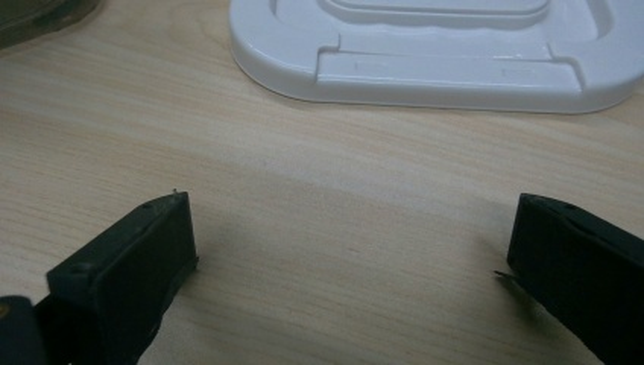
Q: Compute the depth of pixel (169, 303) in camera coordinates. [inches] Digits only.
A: 2.8
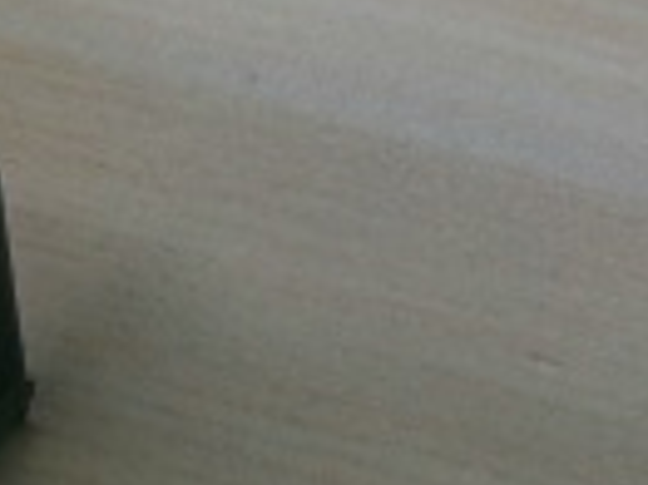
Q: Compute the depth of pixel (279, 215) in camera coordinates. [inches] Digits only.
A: 4.2
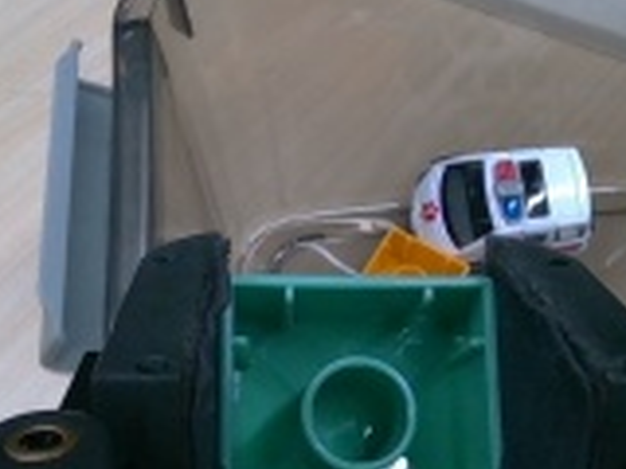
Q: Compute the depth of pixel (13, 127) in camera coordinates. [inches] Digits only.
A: 14.9
